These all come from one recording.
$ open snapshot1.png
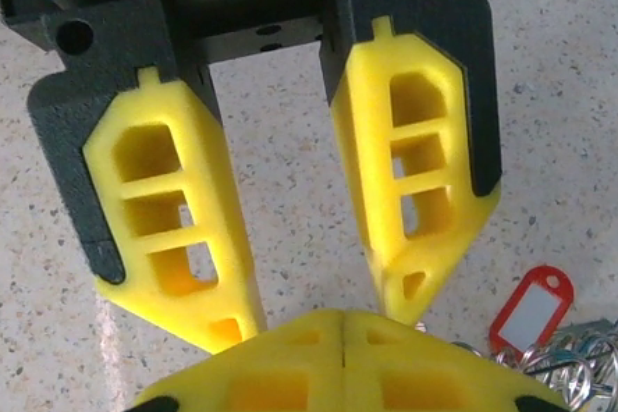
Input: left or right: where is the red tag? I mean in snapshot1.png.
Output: right
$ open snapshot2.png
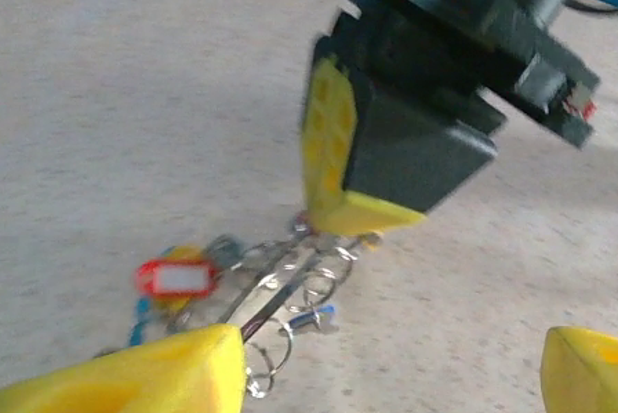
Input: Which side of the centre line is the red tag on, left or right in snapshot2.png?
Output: left
